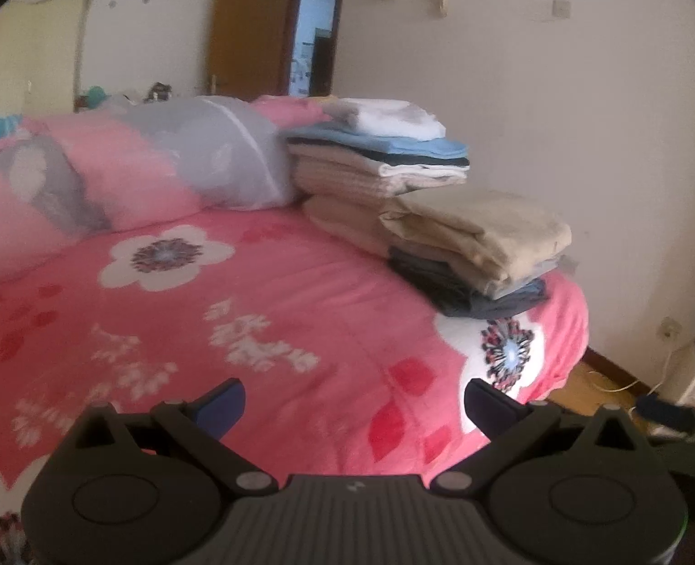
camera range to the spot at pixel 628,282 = 0.95 meters
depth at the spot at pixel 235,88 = 2.09 meters
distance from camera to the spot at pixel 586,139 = 0.95 meters
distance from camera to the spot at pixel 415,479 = 0.06 meters
